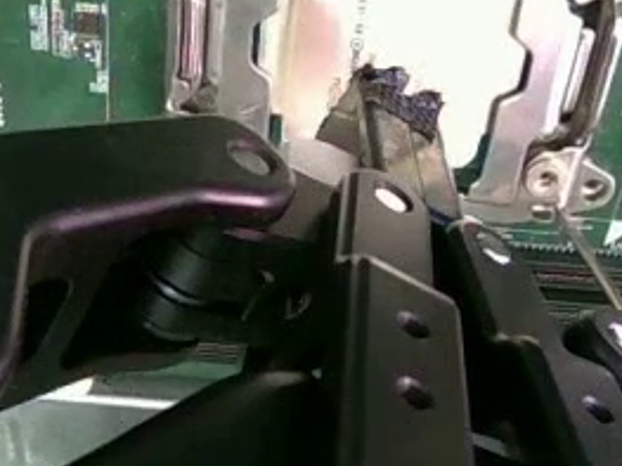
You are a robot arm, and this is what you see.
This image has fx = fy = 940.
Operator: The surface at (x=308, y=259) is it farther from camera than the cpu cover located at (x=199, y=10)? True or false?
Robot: false
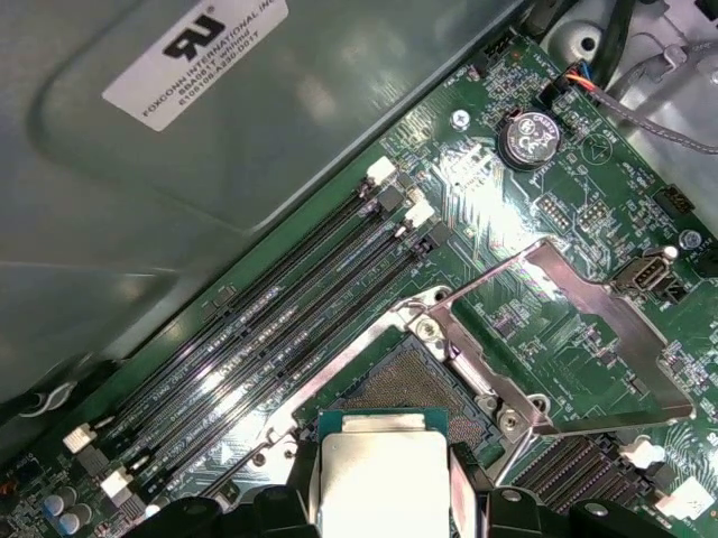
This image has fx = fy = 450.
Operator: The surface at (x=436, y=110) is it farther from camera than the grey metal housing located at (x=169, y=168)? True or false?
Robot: true
